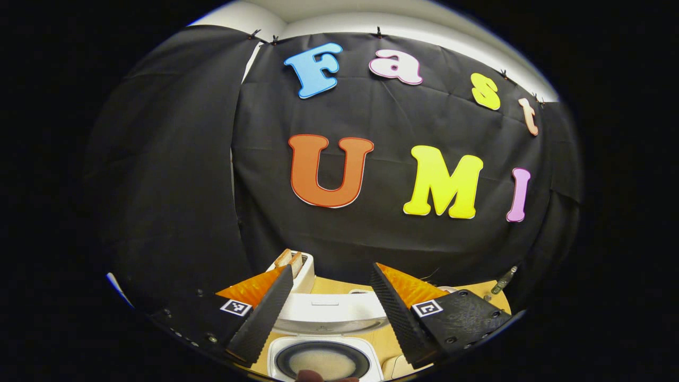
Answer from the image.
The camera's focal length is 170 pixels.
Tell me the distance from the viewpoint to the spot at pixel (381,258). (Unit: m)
Maybe 0.620 m.
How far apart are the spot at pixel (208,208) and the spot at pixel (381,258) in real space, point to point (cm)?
I get 72.1 cm.
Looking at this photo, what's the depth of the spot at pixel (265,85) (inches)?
Somewhere near 20.9 in.
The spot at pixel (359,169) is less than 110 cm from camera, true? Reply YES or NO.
YES
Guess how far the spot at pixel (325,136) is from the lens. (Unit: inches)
It's roughly 22.7 in from the lens.
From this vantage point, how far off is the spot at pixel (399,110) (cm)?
Close to 52.7 cm.
